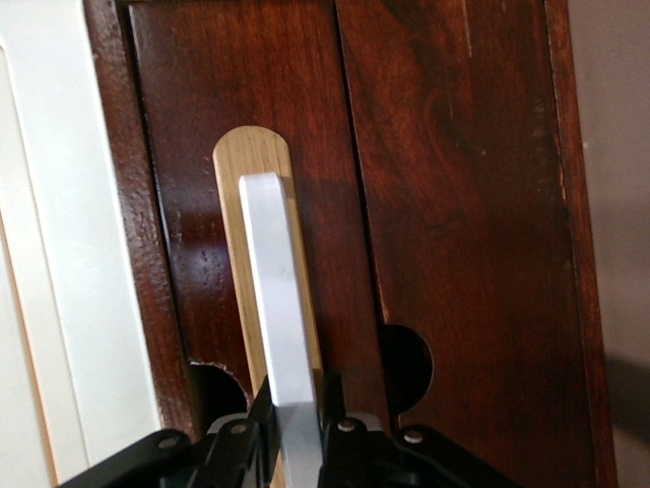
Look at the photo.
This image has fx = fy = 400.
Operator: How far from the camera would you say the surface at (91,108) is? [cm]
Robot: 14.1 centimetres.
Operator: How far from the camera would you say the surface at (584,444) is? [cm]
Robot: 18.5 centimetres.
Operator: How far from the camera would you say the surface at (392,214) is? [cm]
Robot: 16.3 centimetres.
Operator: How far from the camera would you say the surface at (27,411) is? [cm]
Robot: 14.5 centimetres.
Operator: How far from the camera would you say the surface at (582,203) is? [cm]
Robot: 17.5 centimetres.
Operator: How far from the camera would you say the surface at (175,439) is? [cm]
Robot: 10.7 centimetres.
